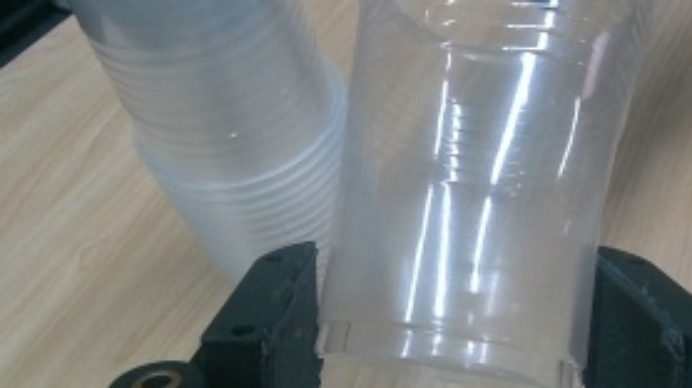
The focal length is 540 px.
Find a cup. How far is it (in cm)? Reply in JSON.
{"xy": [499, 50], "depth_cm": 8.2}
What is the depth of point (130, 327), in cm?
24.6
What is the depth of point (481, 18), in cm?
8.2
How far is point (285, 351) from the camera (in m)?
0.080
